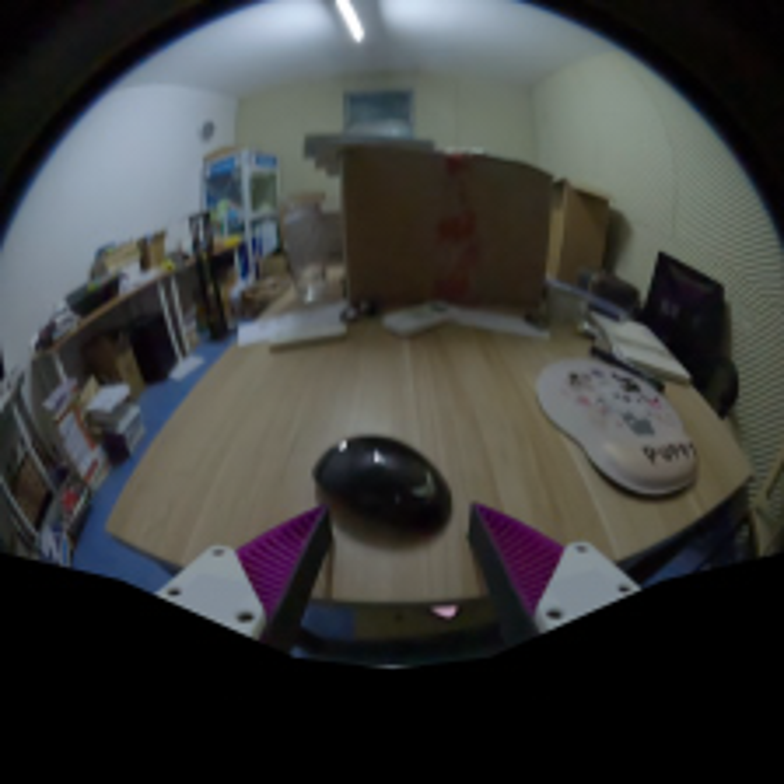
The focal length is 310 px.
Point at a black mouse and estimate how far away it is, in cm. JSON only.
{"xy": [376, 477], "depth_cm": 20.1}
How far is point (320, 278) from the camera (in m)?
0.634
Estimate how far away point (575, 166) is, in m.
1.961
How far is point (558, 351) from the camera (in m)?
0.424
